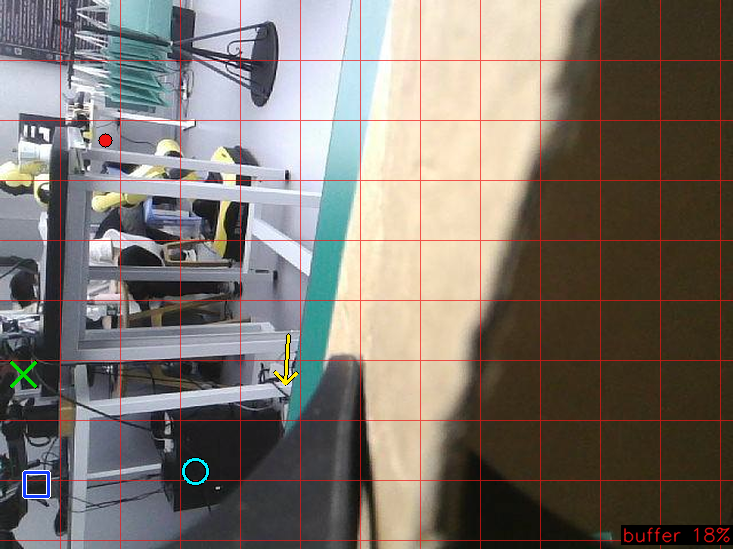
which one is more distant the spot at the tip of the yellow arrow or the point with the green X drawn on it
Between the spot at the tip of the yellow arrow and the point with the green X drawn on it, the greater distance from the camera belongs to the spot at the tip of the yellow arrow.
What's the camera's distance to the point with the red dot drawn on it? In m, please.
The point with the red dot drawn on it lies at roughly 4.88 m from the camera.
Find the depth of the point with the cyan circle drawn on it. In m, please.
Measured from the camera, the point with the cyan circle drawn on it is 2.59 m away.
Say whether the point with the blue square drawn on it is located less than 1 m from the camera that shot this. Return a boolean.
false
